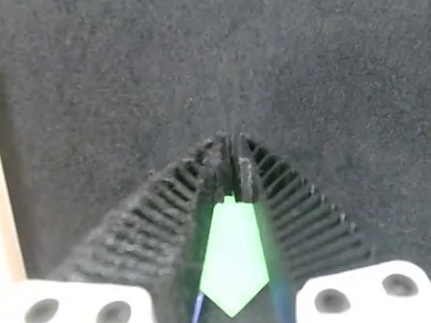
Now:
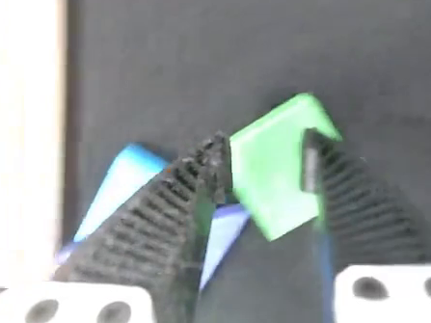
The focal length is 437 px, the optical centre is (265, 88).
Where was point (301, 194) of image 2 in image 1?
[246, 268]
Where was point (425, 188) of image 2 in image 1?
[374, 230]
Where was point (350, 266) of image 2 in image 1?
on the gripper
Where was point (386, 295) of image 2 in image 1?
on the gripper
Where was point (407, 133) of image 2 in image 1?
[339, 181]
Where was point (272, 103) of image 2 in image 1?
hidden
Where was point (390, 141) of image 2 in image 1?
[326, 192]
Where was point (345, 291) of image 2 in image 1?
on the gripper
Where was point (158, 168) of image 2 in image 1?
hidden
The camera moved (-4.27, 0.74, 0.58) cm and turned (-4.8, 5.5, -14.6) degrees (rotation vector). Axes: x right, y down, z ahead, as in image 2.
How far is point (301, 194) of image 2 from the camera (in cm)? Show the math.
Same point in image 1: (246, 268)
Lens distortion: small
With the camera's turn undone = (246, 268) rotated by (4.8, -5.5, 14.6) degrees = (166, 213)
Disparity in x = 166 − 301 = -135 px
Pixels from centre = 166 − 265 = -99 px
Depth = (focal length × move right − pixels from centre × move ahead) ÷ disparity = (437 × (-4.27) − (-99) × 0.58) ÷ (-135) = (-1865.99 − (-57.42)) ÷ (-135) = -1808.57 ÷ (-135) = 13.4 cm
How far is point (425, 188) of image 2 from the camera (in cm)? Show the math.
Same point in image 1: (374, 230)
Lens distortion: small
With the camera's turn undone = (374, 230) rotated by (4.8, -5.5, 14.6) degrees = (296, 206)
Disparity in x = 296 − 425 = -129 px
Pixels from centre = 296 − 265 = 31 px
Depth = (focal length × move right − pixels from centre × move ahead) ÷ disparity = (437 × (-4.27) − 31 × 0.58) ÷ (-129) = (-1865.99 − 17.98) ÷ (-129) = -1883.97 ÷ (-129) = 14.6 cm
